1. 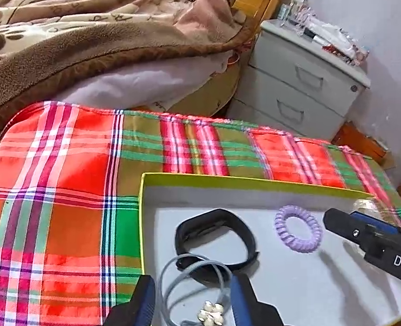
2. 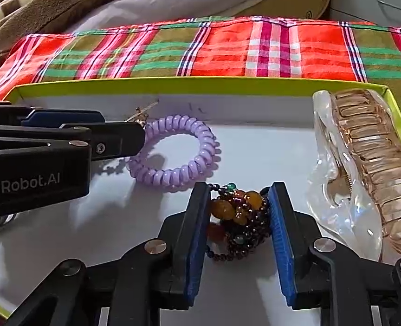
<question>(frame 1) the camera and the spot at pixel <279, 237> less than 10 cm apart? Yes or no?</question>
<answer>No</answer>
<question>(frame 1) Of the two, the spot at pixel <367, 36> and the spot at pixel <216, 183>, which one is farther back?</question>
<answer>The spot at pixel <367, 36></answer>
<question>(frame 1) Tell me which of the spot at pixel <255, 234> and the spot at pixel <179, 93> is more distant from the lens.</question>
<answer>The spot at pixel <179, 93></answer>
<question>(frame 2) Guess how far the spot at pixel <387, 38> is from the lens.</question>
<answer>Roughly 20.1 cm</answer>
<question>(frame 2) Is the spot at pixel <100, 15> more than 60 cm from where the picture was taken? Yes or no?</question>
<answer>No</answer>
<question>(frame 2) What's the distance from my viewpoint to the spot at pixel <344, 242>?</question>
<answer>Roughly 11.9 cm</answer>
